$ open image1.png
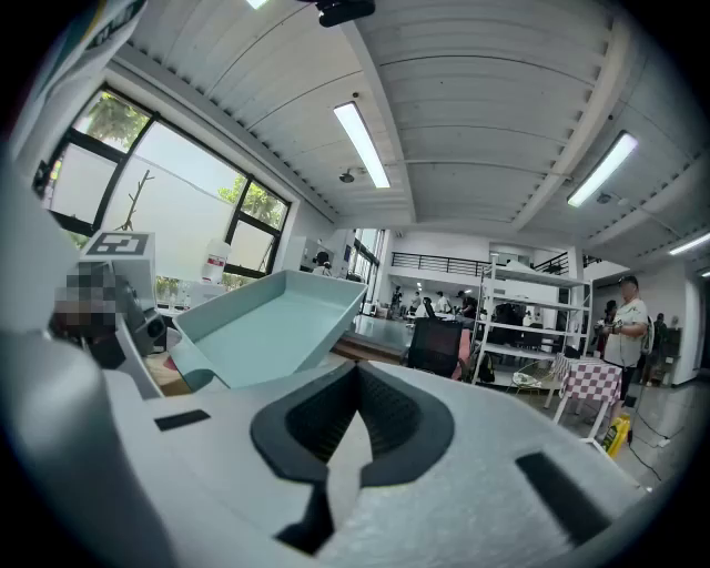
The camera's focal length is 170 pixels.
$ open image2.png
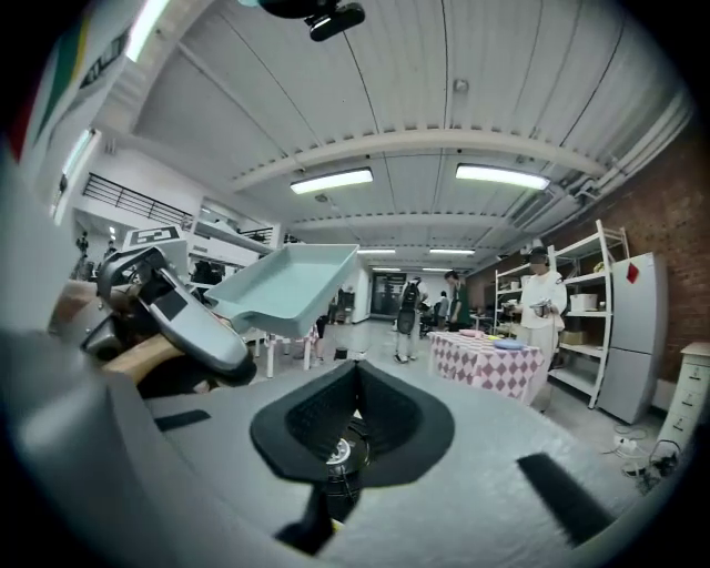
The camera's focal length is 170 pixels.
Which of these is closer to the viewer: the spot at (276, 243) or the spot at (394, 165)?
The spot at (394, 165).

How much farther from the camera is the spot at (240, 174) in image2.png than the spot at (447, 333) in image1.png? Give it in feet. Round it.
2 ft.

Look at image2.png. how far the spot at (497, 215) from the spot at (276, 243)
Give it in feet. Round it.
17 ft.

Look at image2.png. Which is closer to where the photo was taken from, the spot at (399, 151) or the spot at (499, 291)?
The spot at (399, 151).

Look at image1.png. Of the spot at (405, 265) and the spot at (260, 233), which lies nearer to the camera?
The spot at (260, 233).

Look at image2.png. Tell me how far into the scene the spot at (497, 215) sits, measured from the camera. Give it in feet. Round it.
9 ft.

